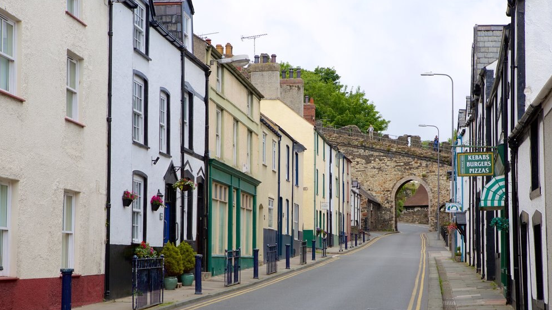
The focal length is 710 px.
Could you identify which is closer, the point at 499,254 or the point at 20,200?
the point at 20,200

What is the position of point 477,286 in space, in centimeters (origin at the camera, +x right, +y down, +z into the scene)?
(596, 390, 2115)

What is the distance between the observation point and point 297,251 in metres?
41.0

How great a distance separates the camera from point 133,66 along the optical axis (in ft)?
58.2

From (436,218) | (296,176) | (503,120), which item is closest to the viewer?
(503,120)

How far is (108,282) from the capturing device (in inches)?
630

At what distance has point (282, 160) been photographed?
36657mm

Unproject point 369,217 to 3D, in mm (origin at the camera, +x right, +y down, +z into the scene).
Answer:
(9596, 6359, 73073)

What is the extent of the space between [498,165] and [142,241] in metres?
9.20

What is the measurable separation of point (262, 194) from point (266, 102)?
13521 mm

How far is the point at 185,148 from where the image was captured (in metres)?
21.7

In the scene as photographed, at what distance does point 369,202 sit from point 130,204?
5664 centimetres

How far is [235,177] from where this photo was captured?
27.4m

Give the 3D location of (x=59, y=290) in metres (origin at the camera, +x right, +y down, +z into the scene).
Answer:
(-4.14, 2.59, 13.66)

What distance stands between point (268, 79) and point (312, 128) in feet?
13.8

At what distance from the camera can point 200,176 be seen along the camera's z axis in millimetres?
23248

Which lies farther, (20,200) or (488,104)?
(488,104)

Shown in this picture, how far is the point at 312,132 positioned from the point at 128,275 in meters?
29.5

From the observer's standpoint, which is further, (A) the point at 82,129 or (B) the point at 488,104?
(B) the point at 488,104

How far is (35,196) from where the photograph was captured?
41.9 ft

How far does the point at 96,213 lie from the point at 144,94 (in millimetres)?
4275

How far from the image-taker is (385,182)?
7357 cm

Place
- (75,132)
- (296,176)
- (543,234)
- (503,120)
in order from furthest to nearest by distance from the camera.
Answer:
(296,176)
(503,120)
(75,132)
(543,234)
